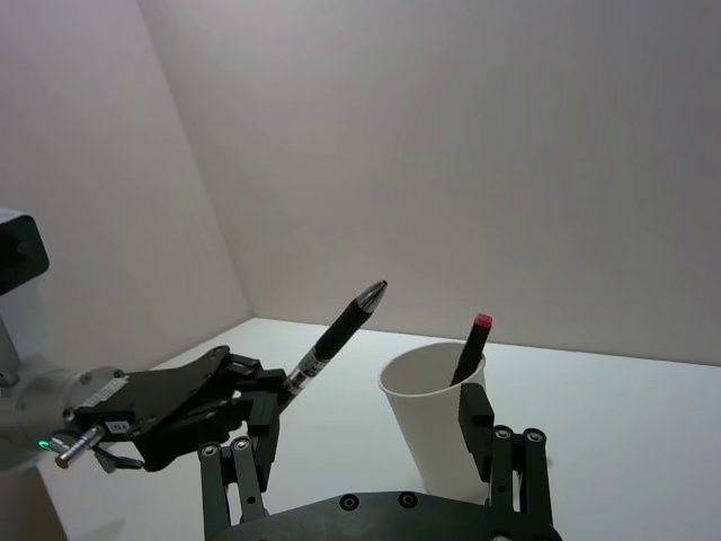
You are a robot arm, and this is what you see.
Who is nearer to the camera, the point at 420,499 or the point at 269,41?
point at 420,499
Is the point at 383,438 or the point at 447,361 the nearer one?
point at 447,361
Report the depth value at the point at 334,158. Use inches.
27.0
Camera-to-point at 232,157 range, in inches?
34.5
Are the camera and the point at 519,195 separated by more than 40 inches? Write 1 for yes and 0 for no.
0
